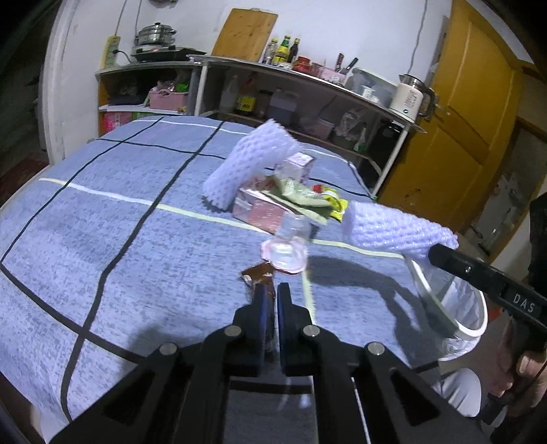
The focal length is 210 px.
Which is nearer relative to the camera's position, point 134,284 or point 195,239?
point 134,284

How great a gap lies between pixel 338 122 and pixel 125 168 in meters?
1.31

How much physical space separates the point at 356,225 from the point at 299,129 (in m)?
1.17

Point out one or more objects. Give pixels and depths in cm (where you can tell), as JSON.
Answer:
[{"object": "net", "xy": [393, 230]}, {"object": "table", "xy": [119, 218], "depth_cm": 17.7}, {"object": "pink carton", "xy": [259, 208], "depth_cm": 21.1}, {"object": "clear plastic cup", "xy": [287, 246]}, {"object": "yellow door", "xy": [461, 136]}, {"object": "kettle", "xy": [410, 99], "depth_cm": 65.9}]

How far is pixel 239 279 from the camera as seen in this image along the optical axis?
171 mm

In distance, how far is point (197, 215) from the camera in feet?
0.70

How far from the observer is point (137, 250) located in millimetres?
160

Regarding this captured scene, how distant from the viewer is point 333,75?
0.94 m

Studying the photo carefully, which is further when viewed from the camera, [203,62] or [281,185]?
[203,62]

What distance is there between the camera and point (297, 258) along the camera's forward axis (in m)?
0.20

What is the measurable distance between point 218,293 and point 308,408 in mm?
109

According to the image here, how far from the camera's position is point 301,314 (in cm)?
9.3

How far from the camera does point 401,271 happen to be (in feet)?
0.76

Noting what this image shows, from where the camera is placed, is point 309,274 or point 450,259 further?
point 309,274

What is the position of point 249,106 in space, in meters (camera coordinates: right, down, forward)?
(-0.125, -0.754, 1.069)

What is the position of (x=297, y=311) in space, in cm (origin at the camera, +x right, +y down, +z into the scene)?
(1.2, 3.6, 9.4)

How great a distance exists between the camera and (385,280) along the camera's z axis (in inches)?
8.38

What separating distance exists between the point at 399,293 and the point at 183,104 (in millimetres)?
1088
